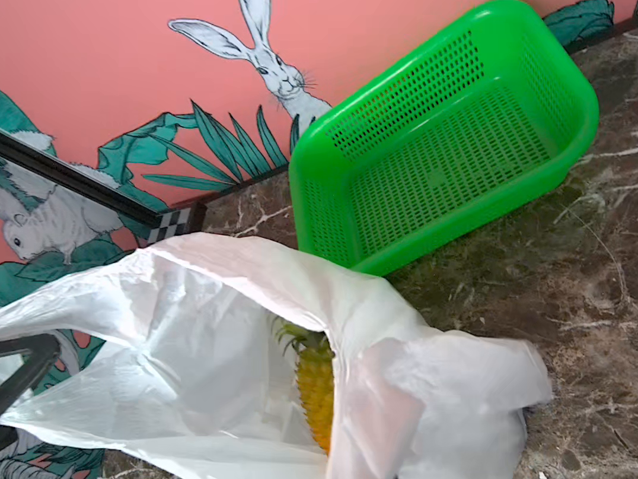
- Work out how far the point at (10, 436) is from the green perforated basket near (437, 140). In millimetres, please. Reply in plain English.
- Around 566 mm.
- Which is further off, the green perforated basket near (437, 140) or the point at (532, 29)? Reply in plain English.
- My answer is the green perforated basket near (437, 140).
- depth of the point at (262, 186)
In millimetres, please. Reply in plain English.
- Depth: 816 mm.
